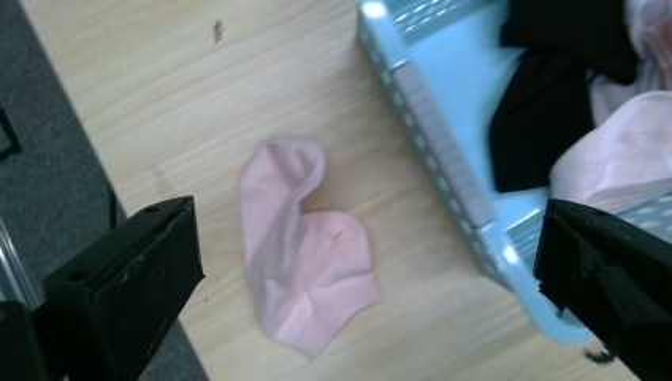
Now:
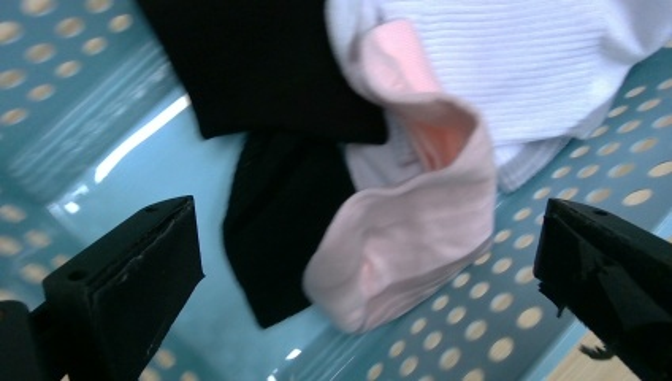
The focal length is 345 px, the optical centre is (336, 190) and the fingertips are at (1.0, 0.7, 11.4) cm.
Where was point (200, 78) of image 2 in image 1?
out of view
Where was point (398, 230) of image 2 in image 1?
[643, 140]
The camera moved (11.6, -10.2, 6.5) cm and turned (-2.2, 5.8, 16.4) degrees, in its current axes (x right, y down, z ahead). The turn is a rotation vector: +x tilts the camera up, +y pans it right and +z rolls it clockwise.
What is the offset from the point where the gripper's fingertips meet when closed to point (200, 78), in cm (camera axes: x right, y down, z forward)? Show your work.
Same point in image 1: out of view, so can't triangulate
Depth ~ 14.8 cm
Right of the camera = (x - centre x) * depth / focal length = (200 - 336) * 14.8 / 345 = -5.8 cm
Down from the camera = (y - centre y) * depth / focal length = (78 - 190) * 14.8 / 345 = -4.8 cm
Offset = (right, down, depth) - fingertips = (-5.8, -4.8, 14.8) - (1.0, 0.7, 11.4) = (-6.8, -5.5, 3.4) cm
Would the fingertips close on that exact spot? no
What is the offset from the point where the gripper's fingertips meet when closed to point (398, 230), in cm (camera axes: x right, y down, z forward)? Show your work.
Same point in image 1: (643, 140)
Lens distortion: small
Corrected for the turn = (643, 140) rotated by (2.2, -5.8, -16.4) degrees = (563, 56)
Parallax in y = 56 - 230 = -174 px
Pixels from centre = 56 - 190 = -134 px
Depth = (focal length * move down - pixels from centre * move ahead) / parallax = (345 * (-10.2) - (-134) * 6.5) / (-174) = (-3519 - (-871)) / (-174) = -2648 / (-174) = 15.2 cm
Right of the camera = (x - centre x) * depth / focal length = (398 - 336) * 15.2 / 345 = 2.7 cm
Down from the camera = (y - centre y) * depth / focal length = (230 - 190) * 15.2 / 345 = 1.8 cm
Offset = (right, down, depth) - fingertips = (2.7, 1.8, 15.2) - (1.0, 0.7, 11.4) = (1.7, 1.1, 3.8) cm
Would the fingertips close on that exact spot? no
